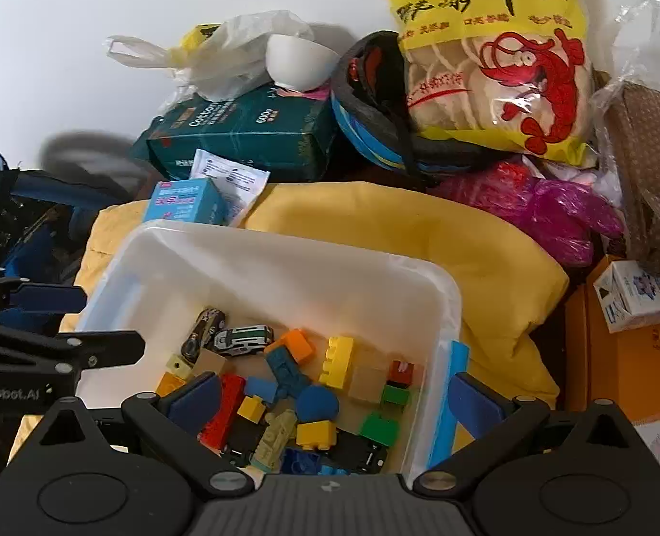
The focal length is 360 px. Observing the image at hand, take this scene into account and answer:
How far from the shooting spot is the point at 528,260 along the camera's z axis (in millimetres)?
274

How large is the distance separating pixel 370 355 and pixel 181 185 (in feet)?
0.972

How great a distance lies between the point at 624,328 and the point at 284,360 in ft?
0.997

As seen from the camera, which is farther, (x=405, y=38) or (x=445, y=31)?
(x=405, y=38)

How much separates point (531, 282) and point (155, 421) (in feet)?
0.923

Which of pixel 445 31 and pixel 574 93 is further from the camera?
pixel 445 31

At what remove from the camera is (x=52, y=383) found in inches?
3.97

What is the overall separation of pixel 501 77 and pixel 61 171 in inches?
49.65

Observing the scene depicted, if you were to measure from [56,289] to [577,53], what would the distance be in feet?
1.526

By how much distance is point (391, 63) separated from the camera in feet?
1.287

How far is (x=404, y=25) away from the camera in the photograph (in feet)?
1.195

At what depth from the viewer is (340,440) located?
0.926 feet

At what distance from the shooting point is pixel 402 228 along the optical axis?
354mm

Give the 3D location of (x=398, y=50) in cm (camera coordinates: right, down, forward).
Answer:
(8.5, -28.0, 39.1)

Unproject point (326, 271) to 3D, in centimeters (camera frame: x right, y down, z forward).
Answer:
(-0.3, 0.2, 25.8)

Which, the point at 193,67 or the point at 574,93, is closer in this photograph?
the point at 574,93

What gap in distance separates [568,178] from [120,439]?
16.36 inches

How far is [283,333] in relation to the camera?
13.95 inches

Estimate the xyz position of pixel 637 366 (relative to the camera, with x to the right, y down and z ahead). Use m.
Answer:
(0.248, 0.074, 0.201)

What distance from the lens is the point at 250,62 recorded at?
0.422 m

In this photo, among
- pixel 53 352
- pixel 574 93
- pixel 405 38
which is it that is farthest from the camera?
pixel 405 38

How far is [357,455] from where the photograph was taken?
0.893 ft

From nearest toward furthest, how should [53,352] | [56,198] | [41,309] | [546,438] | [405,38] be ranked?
1. [546,438]
2. [53,352]
3. [41,309]
4. [405,38]
5. [56,198]
